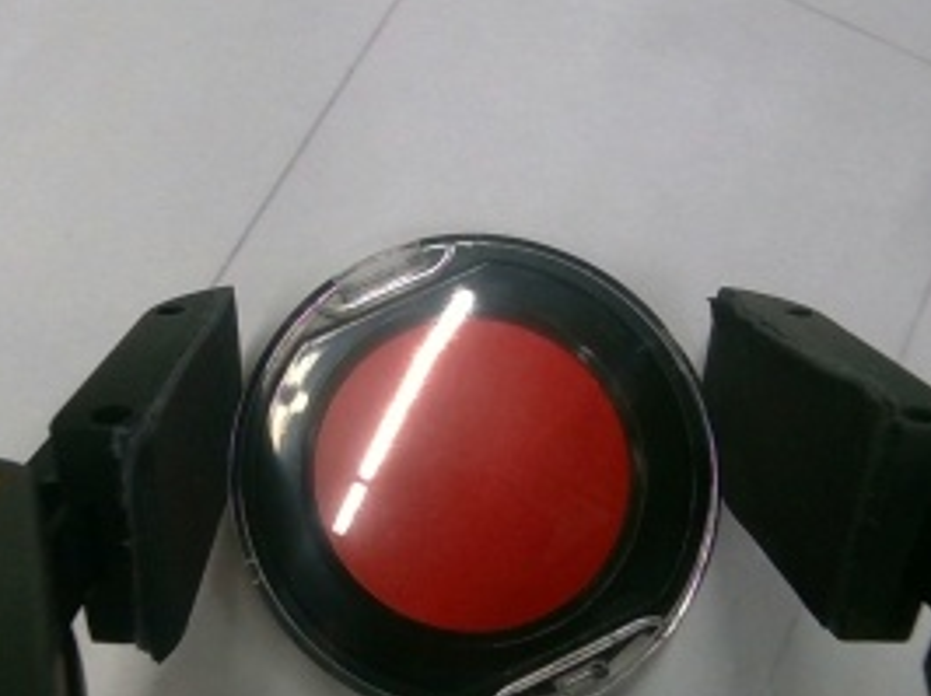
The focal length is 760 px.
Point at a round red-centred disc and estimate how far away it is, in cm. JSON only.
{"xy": [470, 452], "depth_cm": 8.9}
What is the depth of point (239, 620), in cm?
10.1
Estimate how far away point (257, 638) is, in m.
0.100
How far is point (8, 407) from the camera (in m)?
0.106
